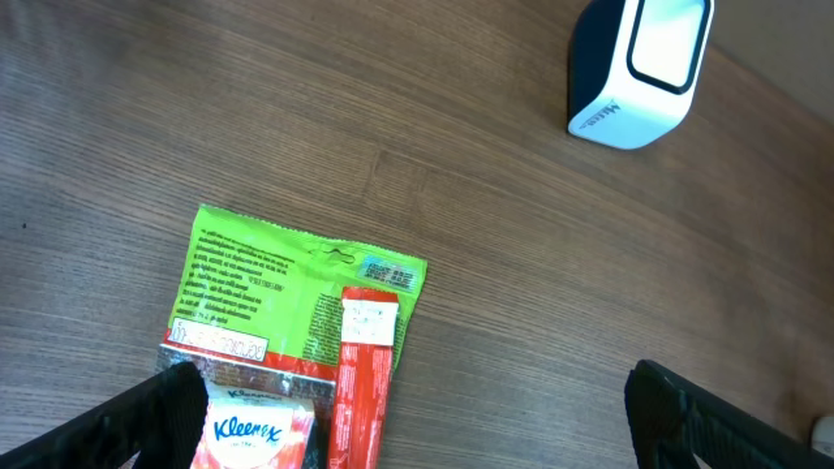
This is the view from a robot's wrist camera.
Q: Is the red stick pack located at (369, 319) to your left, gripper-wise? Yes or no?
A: Yes.
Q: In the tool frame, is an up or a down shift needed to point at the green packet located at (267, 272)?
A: Down.
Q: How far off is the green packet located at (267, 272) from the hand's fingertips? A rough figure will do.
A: 16 cm.
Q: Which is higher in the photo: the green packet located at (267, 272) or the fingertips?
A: The green packet located at (267, 272).
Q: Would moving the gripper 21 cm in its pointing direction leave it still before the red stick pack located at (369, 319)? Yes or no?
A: No.
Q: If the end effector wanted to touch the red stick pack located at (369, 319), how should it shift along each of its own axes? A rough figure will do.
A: 3 cm to the left, 8 cm down, 13 cm forward.
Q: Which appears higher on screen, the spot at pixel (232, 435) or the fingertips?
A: The fingertips.
